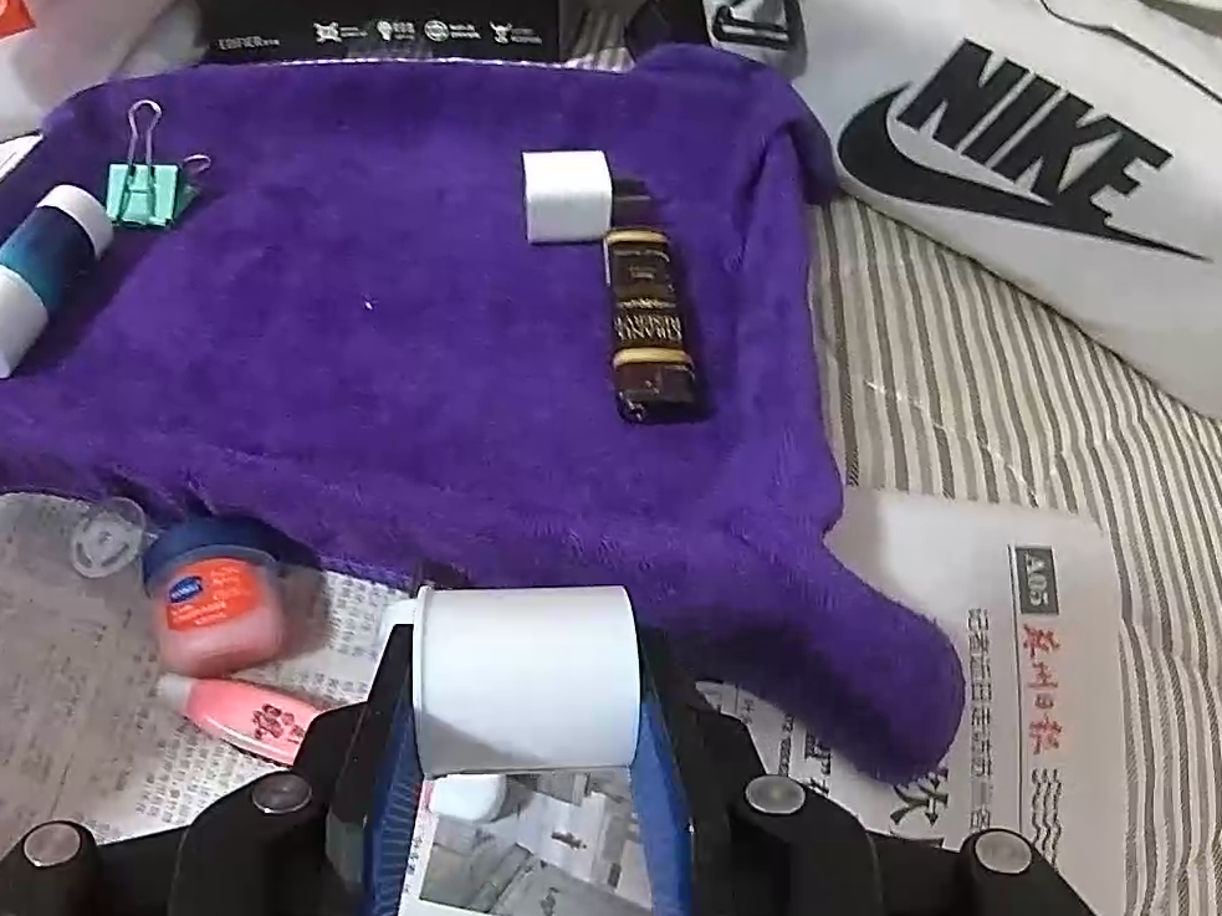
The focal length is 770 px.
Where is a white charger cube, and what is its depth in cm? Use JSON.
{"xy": [566, 198], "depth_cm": 24.4}
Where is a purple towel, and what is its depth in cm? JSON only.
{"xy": [364, 357], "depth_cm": 23.4}
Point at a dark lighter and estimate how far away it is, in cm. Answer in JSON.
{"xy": [650, 338], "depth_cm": 22.0}
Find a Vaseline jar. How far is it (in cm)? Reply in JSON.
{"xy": [221, 599], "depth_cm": 17.1}
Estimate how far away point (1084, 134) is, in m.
0.184
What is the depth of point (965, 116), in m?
0.211
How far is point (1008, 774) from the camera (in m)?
0.149
